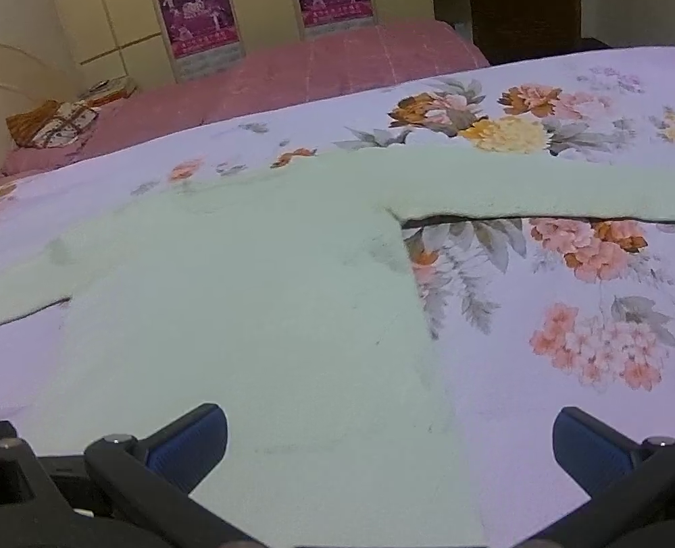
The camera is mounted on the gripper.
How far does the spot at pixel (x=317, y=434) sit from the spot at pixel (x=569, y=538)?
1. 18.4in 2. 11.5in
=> 2. 11.5in
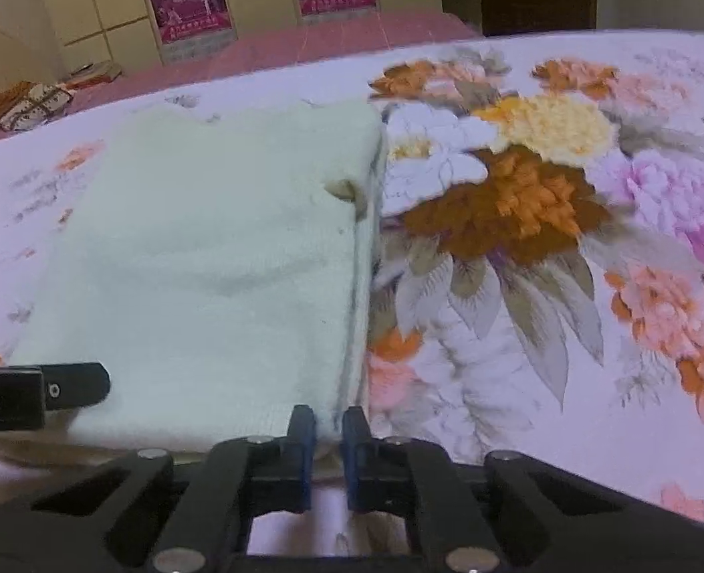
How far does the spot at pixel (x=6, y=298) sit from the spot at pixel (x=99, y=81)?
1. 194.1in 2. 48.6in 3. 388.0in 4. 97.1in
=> 4. 97.1in
